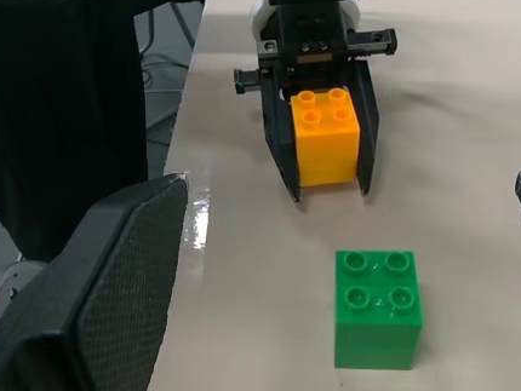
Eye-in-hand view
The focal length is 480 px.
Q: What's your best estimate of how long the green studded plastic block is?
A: close to 4.5 centimeters
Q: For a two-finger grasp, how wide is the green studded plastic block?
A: That'd be about 3.0 centimeters.
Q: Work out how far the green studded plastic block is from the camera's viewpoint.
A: Depth: 16.3 centimeters.
